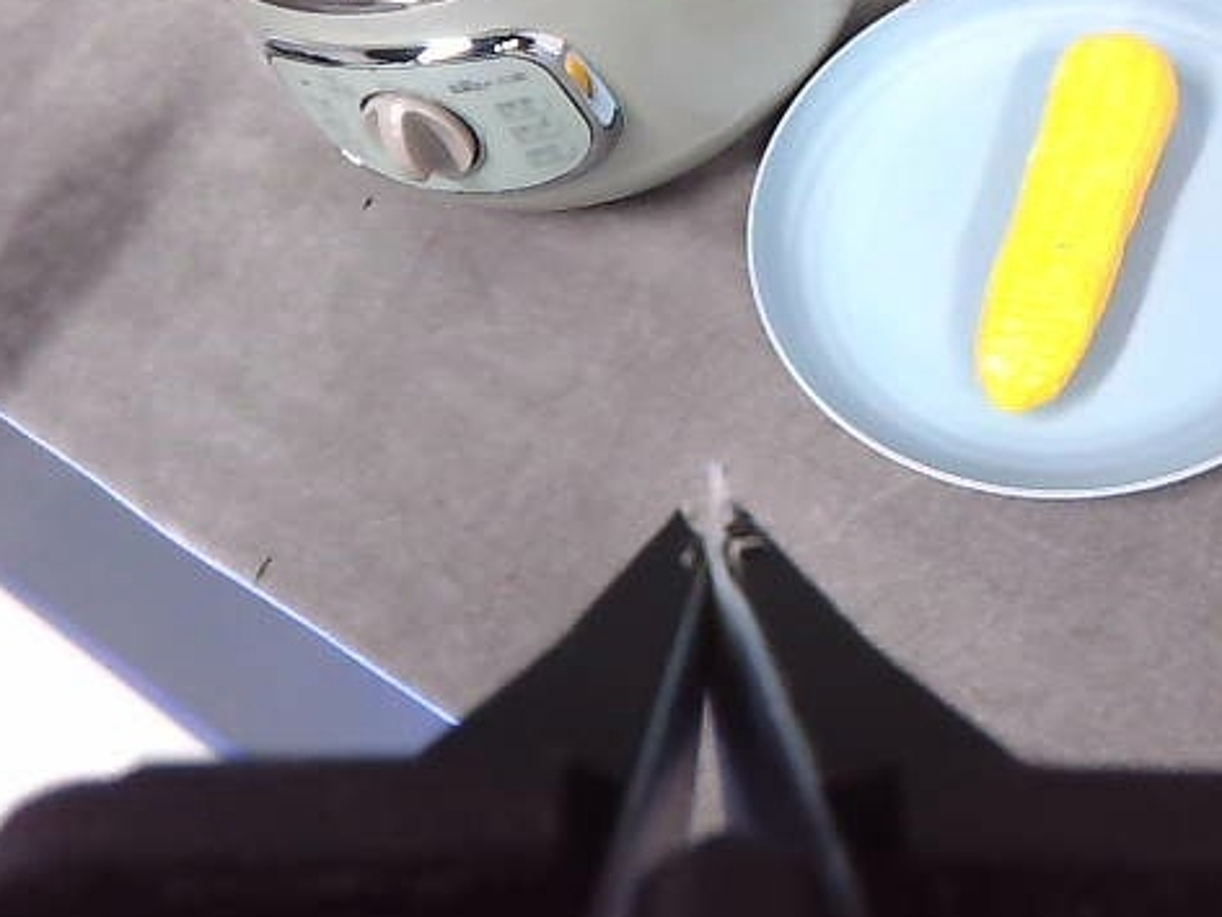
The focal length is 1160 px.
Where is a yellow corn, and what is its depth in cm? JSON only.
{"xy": [1109, 117], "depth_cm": 36.5}
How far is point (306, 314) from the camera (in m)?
0.477
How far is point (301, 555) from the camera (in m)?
0.425
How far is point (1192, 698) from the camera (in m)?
0.321
